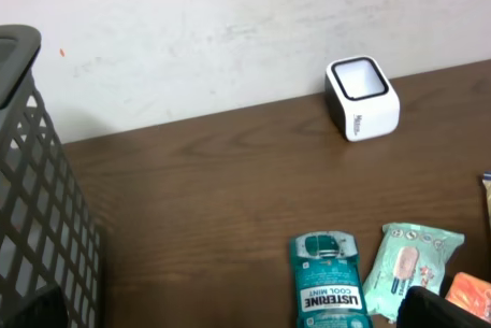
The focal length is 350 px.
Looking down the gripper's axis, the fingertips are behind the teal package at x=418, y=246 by 23.5cm.
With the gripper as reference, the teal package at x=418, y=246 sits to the right.
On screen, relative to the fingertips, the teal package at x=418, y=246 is higher.
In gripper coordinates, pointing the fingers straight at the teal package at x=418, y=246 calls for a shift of 20.4cm to the right and 15.5cm down.
